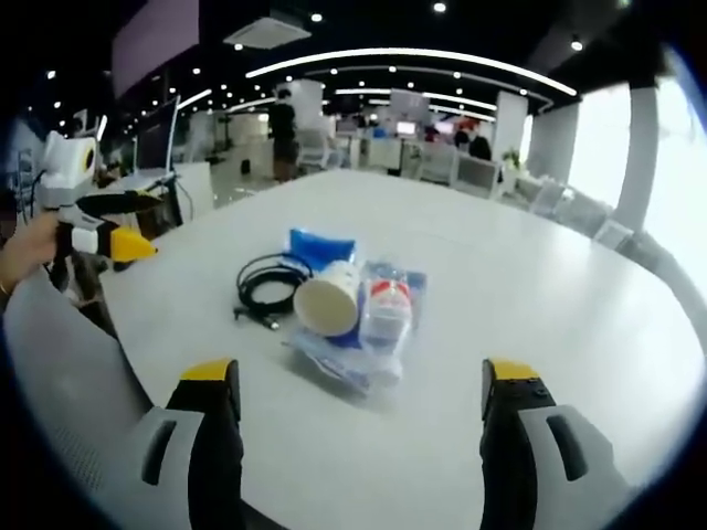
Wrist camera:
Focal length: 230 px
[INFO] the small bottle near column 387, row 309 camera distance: 22.8 cm
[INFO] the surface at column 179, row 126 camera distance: 323.7 cm
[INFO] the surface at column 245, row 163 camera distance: 418.9 cm
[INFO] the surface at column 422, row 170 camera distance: 288.9 cm
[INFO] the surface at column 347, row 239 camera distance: 48.7 cm
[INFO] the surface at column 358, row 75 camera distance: 427.0 cm
